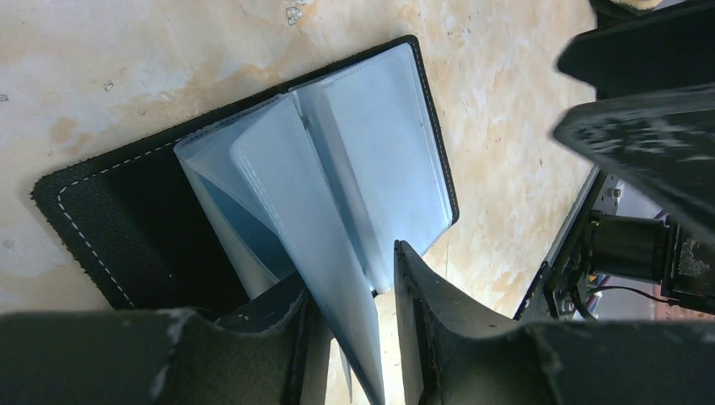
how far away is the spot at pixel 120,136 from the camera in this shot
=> Depth: 10cm.
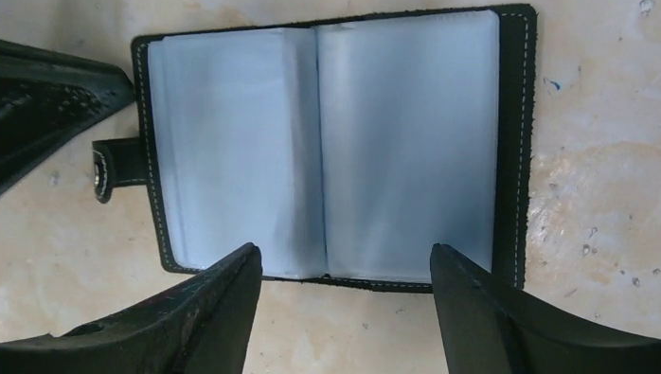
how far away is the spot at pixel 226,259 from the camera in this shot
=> Depth: 13cm.
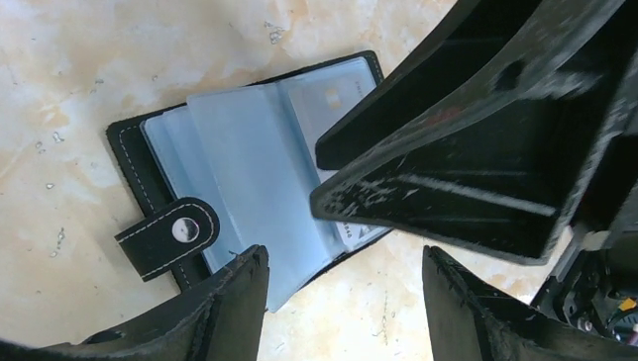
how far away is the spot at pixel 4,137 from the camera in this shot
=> Depth: 16cm.
